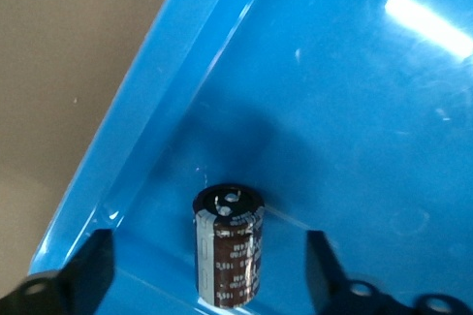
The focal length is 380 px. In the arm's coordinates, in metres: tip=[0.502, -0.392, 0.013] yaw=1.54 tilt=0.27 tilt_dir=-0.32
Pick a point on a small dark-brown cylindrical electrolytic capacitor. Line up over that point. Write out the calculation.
Small dark-brown cylindrical electrolytic capacitor: at (230, 244)
Spot straight below the gripper: (209, 255)
Gap right in the picture ≈ 0.010 m
Gap up in the picture ≈ 0.017 m
Picture right, in the arm's axes = (cos(yaw), sin(yaw)) = (cos(1.54), sin(1.54)) = (0.031, 1.000)
Picture up, in the arm's axes = (-sin(yaw), cos(yaw)) = (-1.000, 0.031)
Move = gap right · picture right + gap up · picture up = 0.010 · (0.031, 1.000) + 0.017 · (-1.000, 0.031) = (-0.017, 0.011) m
Target = tip + move = (0.502, -0.392) + (-0.017, 0.011) = (0.485, -0.381) m
Length of the move = √((-0.017)² + 0.011²) = 0.02025 m
Lined up before moving (within 0.02 m)? 0.02025 ≥ 0.02, so no
